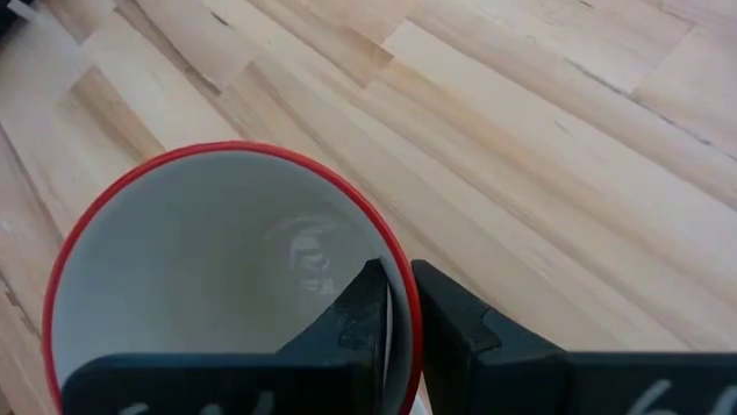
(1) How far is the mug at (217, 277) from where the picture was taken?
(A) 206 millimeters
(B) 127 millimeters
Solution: (B)
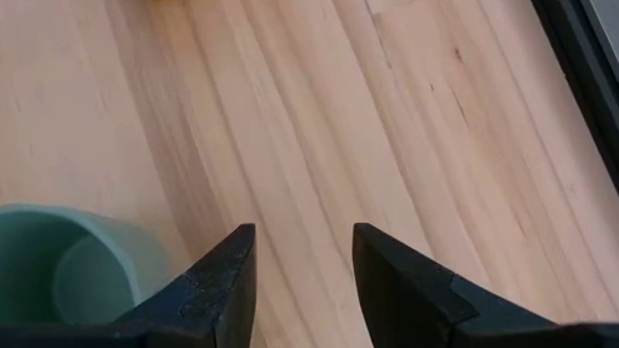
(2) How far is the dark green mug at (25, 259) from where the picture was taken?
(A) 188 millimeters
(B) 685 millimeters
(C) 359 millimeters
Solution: (A)
